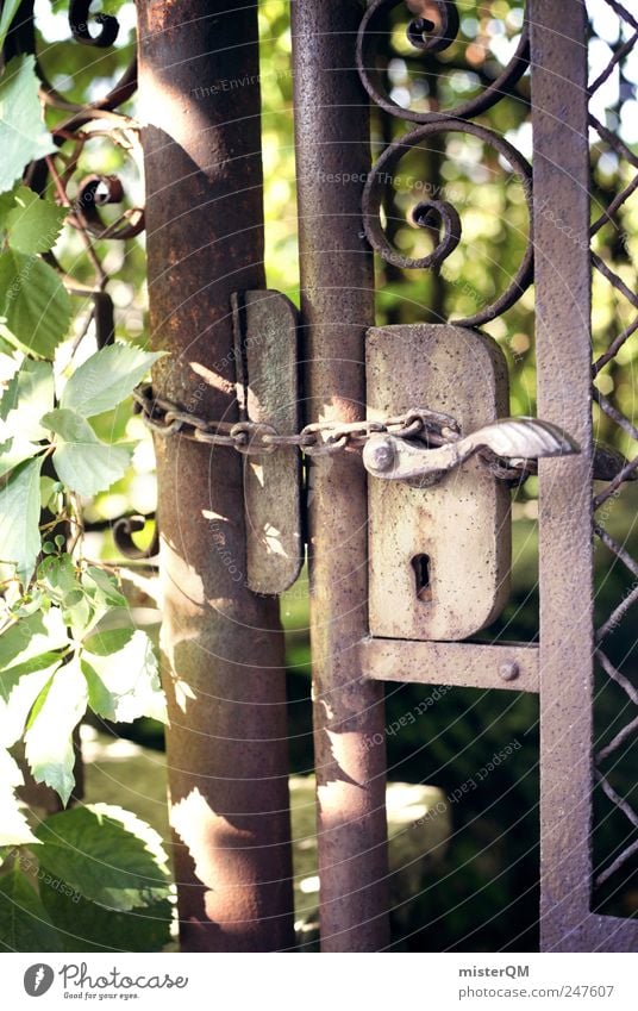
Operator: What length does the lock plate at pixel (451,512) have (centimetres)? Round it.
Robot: 17
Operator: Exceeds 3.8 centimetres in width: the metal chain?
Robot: no
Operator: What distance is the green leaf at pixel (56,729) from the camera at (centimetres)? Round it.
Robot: 84
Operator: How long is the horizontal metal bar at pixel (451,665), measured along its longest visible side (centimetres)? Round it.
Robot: 10
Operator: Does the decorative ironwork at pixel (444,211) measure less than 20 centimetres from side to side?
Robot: yes
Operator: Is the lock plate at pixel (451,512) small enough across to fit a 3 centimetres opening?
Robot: no
